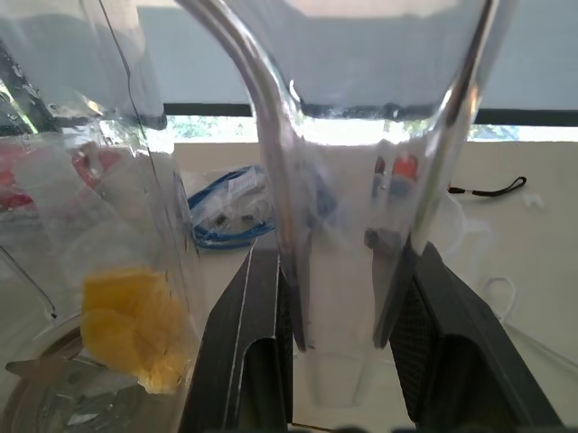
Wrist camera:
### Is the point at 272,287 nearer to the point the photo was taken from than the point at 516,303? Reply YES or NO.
YES

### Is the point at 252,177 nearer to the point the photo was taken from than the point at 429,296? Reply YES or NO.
NO

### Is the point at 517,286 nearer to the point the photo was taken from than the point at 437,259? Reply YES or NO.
NO

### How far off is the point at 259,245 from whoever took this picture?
0.08 m, roughly.

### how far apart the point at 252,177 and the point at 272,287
Roughly 0.35 m in a straight line.

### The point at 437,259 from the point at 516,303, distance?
I'd say 0.30 m.

